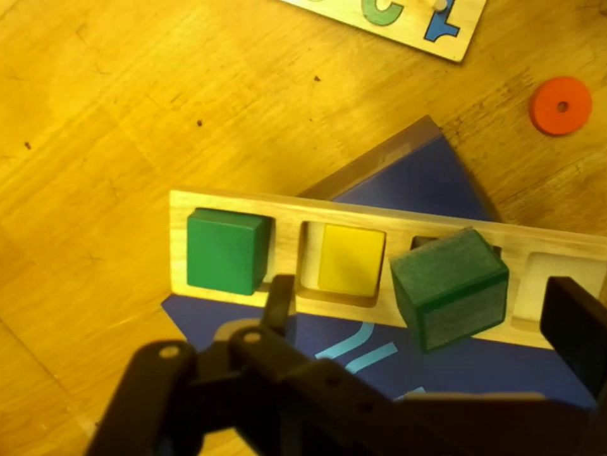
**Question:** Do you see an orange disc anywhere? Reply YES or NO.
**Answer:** YES.

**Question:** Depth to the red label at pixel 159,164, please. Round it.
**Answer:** No red label in view.

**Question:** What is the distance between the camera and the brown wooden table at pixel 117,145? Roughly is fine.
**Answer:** About 363 mm.

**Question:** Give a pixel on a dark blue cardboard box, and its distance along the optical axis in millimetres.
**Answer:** 491,367, 229 mm

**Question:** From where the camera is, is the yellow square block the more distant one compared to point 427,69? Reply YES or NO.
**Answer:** NO.

